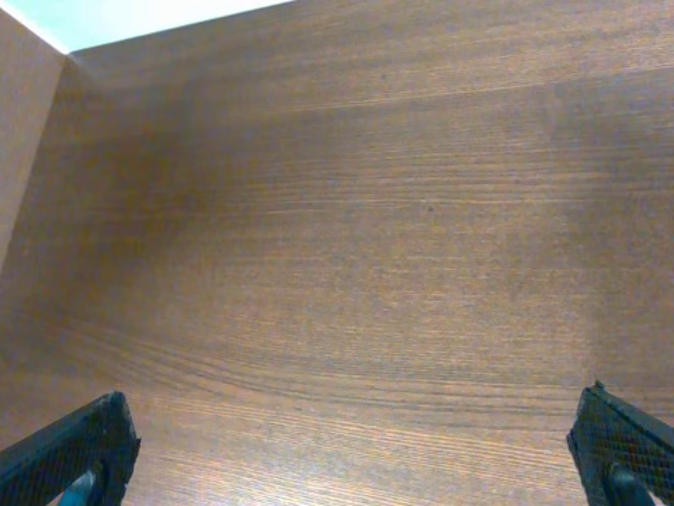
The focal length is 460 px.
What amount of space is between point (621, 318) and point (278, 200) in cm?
30.2

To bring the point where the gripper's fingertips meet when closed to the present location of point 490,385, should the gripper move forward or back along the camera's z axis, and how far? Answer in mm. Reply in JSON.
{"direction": "forward", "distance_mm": 227}

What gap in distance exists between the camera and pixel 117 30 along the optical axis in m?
0.596

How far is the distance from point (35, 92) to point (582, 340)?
27.21 inches

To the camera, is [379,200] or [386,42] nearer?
[379,200]

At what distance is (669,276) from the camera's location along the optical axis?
297 millimetres

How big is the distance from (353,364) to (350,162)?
182 mm

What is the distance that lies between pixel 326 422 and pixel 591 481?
0.296 meters

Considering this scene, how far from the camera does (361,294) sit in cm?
38.1

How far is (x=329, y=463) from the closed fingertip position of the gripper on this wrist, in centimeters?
28.7

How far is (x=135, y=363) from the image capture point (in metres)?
0.454

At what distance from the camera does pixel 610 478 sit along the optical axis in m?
0.081

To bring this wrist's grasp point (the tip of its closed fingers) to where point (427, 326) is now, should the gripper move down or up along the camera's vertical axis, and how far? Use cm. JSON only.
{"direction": "down", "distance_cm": 2.3}

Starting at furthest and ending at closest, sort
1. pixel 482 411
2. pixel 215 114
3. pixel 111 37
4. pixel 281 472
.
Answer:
pixel 111 37
pixel 215 114
pixel 281 472
pixel 482 411

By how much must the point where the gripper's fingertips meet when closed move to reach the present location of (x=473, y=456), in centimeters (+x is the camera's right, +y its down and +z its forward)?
(9.3, 10.8, 21.8)

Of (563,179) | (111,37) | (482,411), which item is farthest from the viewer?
(111,37)

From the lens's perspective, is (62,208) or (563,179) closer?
(563,179)

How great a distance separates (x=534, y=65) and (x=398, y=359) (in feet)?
0.888

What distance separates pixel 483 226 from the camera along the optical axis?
0.356 metres

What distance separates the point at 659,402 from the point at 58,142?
695 mm

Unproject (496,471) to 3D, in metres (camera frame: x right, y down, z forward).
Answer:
(0.109, 0.150, 0.305)

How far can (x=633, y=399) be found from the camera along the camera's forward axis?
28.5 centimetres

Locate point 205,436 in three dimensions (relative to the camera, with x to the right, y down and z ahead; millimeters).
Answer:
(-114, 160, 401)

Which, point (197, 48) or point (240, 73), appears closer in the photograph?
point (240, 73)

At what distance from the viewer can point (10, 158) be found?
0.581m

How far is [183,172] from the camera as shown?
50.1cm

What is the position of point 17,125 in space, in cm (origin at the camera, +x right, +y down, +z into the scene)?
(-40.1, -16.0, 58.7)
